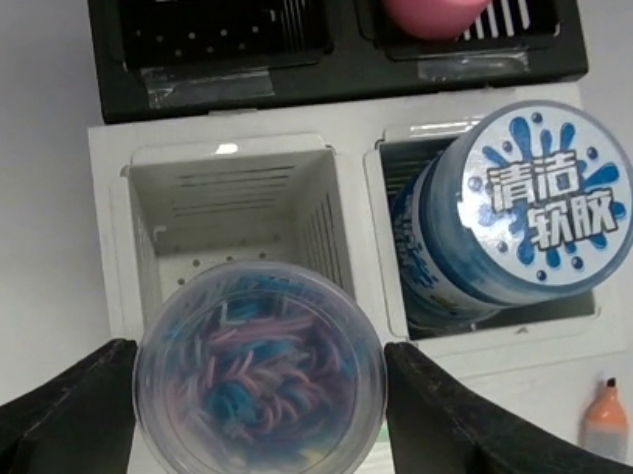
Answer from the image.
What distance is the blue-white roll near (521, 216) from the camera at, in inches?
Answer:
7.6 inches
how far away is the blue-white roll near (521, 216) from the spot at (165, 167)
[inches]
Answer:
4.7 inches
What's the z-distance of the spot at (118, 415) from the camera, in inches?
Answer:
4.9 inches
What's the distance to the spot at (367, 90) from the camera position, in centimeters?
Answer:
23.2 centimeters
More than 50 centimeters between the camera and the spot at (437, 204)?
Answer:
no
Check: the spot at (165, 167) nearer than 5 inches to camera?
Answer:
no
